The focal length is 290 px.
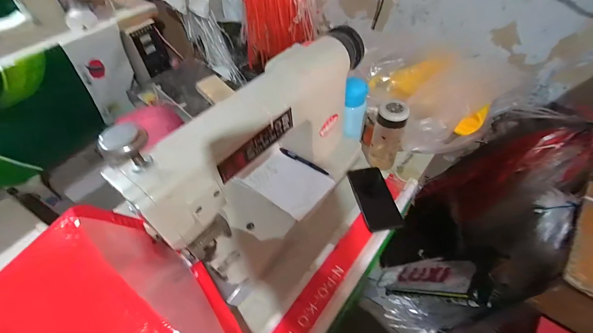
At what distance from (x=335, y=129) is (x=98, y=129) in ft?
4.813

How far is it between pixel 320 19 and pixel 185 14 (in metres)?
0.745

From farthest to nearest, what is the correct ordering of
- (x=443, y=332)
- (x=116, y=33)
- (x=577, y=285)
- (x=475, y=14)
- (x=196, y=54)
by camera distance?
(x=196, y=54)
(x=116, y=33)
(x=443, y=332)
(x=475, y=14)
(x=577, y=285)

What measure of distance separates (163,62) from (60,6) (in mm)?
457

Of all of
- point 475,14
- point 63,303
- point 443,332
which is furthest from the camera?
point 443,332

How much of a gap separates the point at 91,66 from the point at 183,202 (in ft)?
4.426

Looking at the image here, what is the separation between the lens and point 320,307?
0.512 metres

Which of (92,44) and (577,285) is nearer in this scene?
(577,285)

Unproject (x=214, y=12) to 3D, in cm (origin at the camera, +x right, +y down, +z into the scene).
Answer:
(-38.9, -73.3, 135.7)

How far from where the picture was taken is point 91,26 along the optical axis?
1.282m

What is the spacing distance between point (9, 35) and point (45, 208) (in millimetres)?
810

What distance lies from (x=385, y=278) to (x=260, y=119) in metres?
0.968

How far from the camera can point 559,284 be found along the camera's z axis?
1.706 feet

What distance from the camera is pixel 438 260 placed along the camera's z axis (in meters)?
1.000

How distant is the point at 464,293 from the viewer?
806mm

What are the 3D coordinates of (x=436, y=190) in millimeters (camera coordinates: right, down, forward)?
(529, 90, 1075)

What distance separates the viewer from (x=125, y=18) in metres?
1.369

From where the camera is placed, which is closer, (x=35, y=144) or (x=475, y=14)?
(x=475, y=14)

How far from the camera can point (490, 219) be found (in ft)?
3.182

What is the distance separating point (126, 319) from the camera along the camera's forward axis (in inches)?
11.86

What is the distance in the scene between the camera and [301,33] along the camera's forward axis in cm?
100.6

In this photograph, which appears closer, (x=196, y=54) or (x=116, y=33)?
(x=116, y=33)

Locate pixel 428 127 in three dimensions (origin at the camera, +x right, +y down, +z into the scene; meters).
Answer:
(0.282, -0.083, 0.612)
